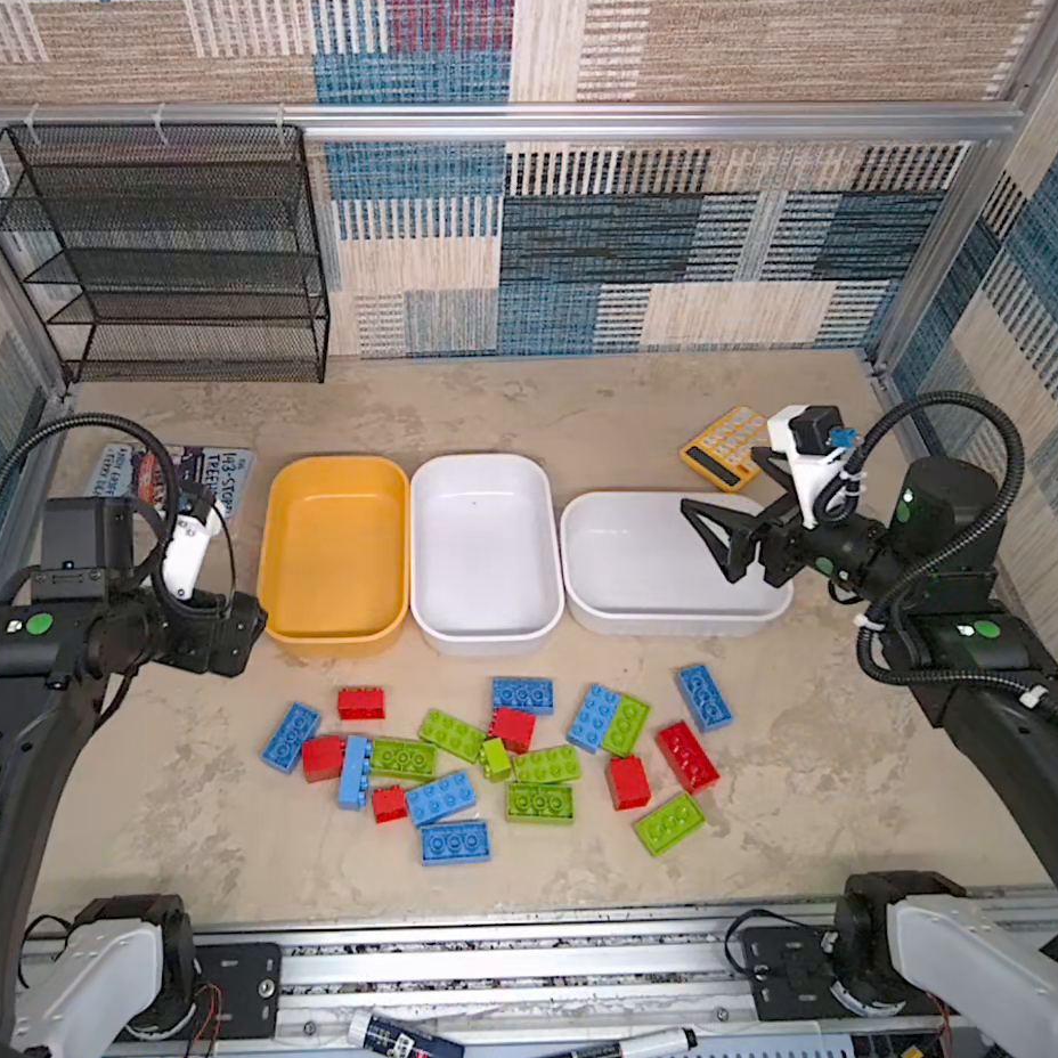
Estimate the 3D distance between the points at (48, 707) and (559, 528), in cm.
60.3
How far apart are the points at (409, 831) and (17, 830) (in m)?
0.454
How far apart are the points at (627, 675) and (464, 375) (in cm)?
48.3
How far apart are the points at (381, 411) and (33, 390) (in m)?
0.495
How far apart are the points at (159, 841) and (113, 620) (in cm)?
38.3
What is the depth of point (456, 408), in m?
1.190
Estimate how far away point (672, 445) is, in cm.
112.2
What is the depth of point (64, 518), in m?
0.587
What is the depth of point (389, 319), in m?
1.224
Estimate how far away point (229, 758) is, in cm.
87.5
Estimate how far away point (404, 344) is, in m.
1.259
